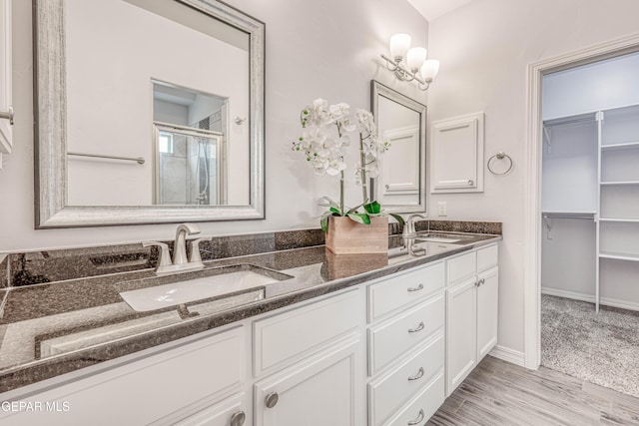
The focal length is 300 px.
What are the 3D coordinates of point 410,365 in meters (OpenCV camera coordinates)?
(0.37, 0.61, 1.22)

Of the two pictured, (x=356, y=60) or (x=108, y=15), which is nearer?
(x=108, y=15)

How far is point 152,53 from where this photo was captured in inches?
41.6

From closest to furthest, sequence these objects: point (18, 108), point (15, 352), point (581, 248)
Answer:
point (15, 352)
point (18, 108)
point (581, 248)

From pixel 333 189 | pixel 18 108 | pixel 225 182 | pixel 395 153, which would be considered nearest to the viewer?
pixel 18 108

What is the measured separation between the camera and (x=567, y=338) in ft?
7.58

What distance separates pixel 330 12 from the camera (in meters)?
1.67

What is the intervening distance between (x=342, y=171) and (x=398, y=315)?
0.68m

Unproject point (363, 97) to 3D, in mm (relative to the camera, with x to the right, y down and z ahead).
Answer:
(276, -719, 1889)

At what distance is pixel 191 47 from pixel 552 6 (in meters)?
2.18

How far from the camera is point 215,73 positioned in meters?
1.22

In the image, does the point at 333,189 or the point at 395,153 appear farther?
the point at 395,153

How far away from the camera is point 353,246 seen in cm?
131

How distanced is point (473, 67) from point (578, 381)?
6.99 ft

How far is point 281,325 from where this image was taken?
0.76m

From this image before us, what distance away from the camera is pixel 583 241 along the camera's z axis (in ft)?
10.3

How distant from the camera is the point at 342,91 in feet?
5.74

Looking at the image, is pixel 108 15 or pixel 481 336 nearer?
pixel 108 15

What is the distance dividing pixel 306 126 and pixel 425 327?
105 cm

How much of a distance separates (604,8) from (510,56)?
1.55 ft

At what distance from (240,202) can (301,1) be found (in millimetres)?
1069

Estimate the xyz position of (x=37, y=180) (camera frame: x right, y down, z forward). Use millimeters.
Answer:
(-786, -92, 849)

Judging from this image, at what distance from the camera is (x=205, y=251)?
1156mm
